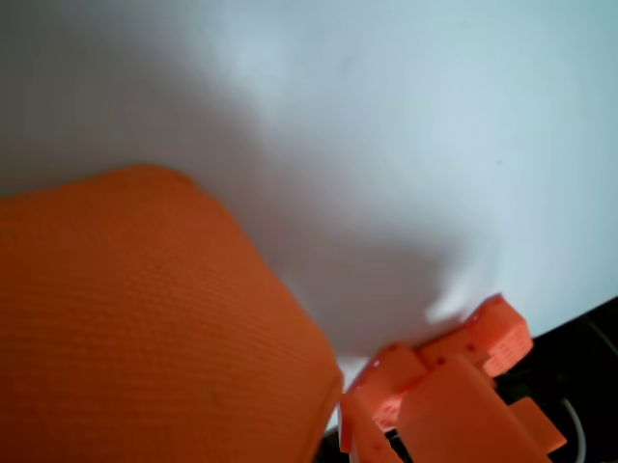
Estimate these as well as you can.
In three-dimensional space, how far apart are the spot at (457,355) and the spot at (79,128)?
A) 0.069 meters B) 0.034 meters C) 0.287 meters D) 0.141 meters
D
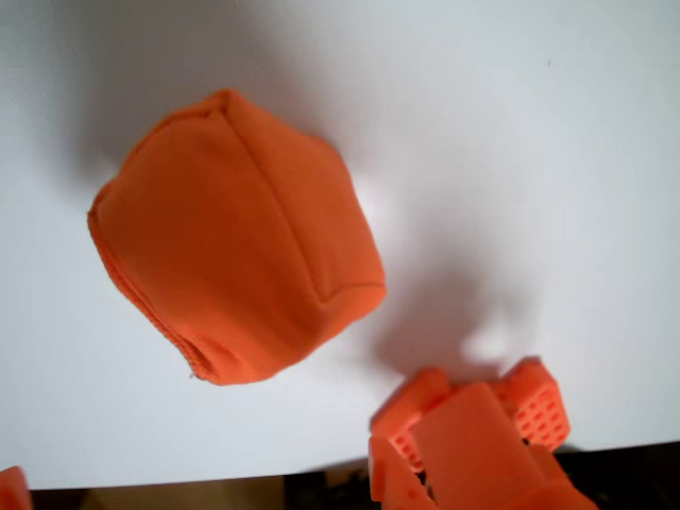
In three-dimensional space, how far apart are the spot at (647,205) and the spot at (459,321)?
A) 0.046 meters B) 0.023 meters C) 0.091 meters
C
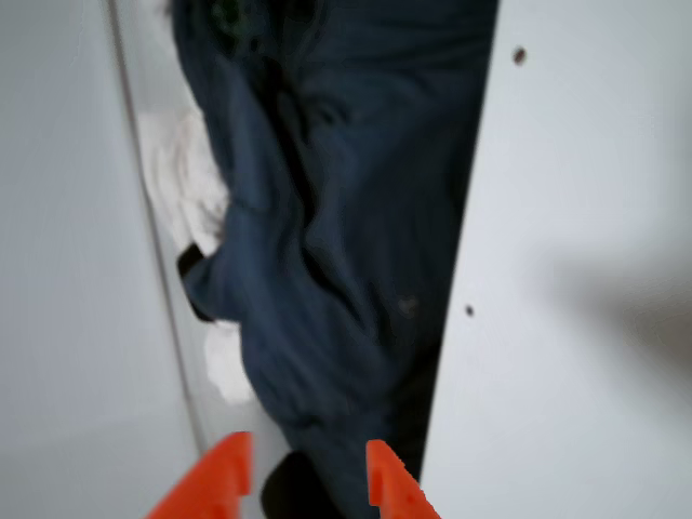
In three-dimensional space, how far apart are the spot at (384,167) and the spot at (657,62)?
A) 0.222 meters B) 0.066 meters C) 0.121 meters
A
